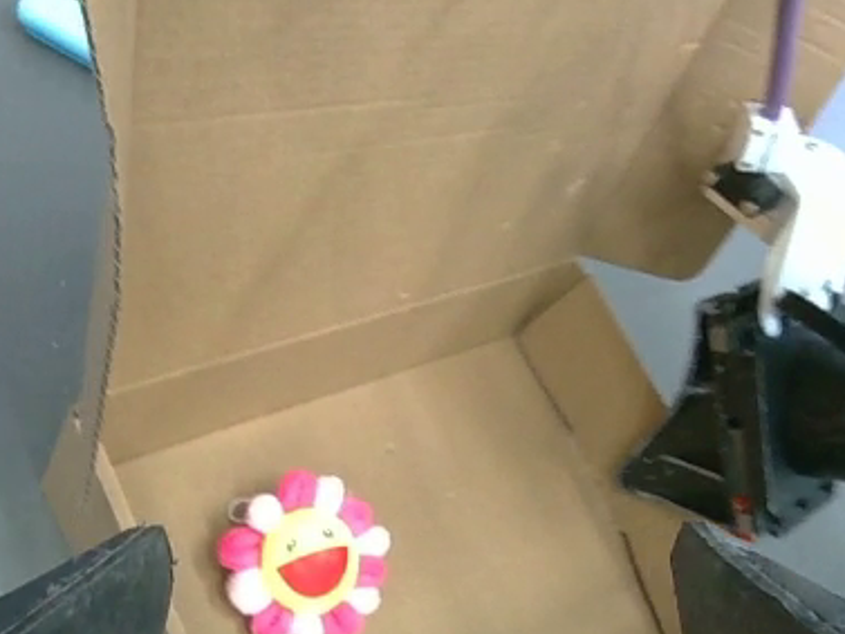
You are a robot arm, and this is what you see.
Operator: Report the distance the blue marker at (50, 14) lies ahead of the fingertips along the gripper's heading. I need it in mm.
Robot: Approx. 296 millimetres.
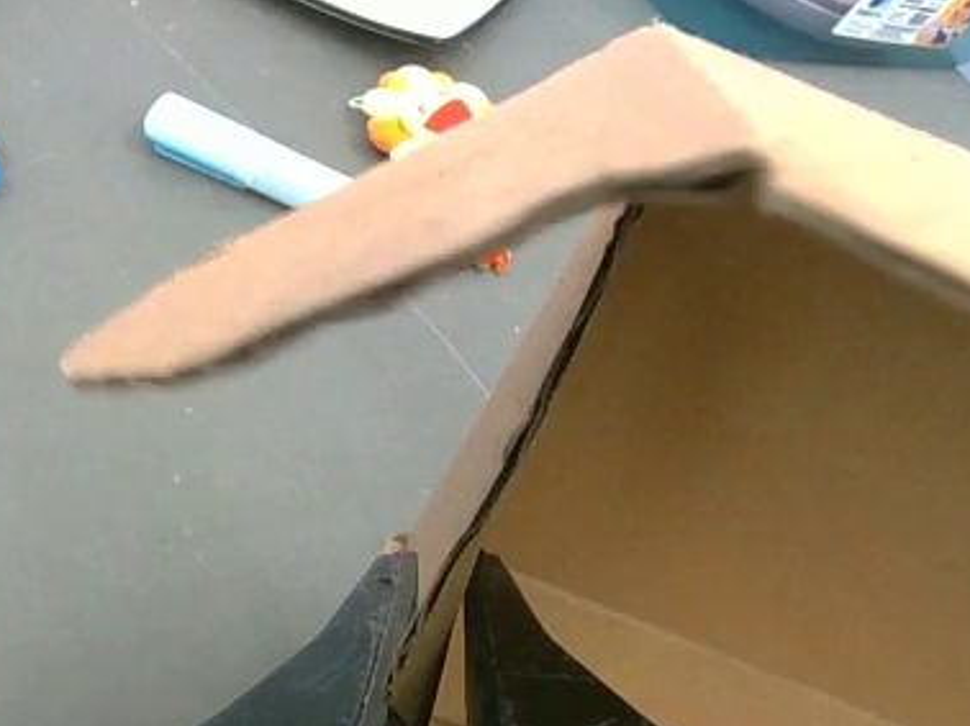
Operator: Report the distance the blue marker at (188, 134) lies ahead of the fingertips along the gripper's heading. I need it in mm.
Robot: Approx. 254 millimetres.
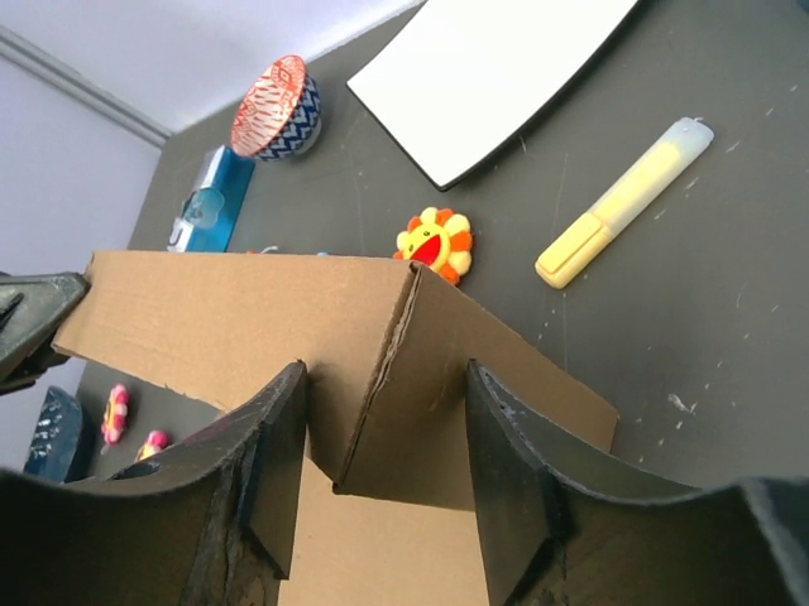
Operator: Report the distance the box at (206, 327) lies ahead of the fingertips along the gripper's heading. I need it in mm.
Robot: Approx. 36 millimetres.
